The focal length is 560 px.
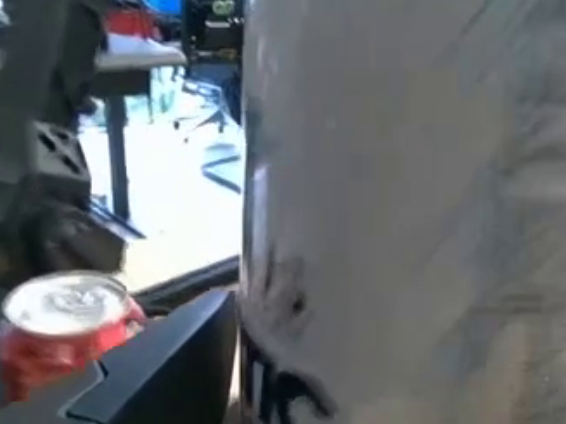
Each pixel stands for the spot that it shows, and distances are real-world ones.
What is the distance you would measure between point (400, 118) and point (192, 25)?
2145 millimetres

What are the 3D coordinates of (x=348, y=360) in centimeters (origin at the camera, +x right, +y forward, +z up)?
(0.8, 6.5, -1.7)

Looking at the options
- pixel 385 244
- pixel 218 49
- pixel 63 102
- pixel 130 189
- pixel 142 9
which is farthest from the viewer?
pixel 130 189

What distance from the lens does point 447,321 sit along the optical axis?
0.060 m

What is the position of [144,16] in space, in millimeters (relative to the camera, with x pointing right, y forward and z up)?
(-577, 2478, 831)

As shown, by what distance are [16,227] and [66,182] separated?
0.125 ft

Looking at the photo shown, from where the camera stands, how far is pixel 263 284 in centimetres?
7.1

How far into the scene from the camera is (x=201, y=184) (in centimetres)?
305.3

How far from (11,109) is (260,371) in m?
0.313

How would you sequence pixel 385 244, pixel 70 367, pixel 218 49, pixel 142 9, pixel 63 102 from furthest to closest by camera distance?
pixel 142 9
pixel 218 49
pixel 63 102
pixel 70 367
pixel 385 244

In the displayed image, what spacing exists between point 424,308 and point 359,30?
0.098 feet

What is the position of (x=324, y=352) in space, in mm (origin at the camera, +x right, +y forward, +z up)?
(5, 66, -17)

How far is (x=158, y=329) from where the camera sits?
8.8 centimetres

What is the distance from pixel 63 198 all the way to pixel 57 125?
0.142ft

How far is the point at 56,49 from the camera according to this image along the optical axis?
13.19 inches

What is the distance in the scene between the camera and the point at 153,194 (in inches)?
113.81

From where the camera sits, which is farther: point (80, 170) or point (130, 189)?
point (130, 189)

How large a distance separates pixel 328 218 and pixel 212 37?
7.072 feet

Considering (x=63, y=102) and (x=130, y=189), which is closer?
(x=63, y=102)

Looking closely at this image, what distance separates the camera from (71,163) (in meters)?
0.354

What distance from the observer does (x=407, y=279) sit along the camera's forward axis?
0.059 m

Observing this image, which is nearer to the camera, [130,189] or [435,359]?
[435,359]

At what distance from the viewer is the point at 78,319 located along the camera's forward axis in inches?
10.85
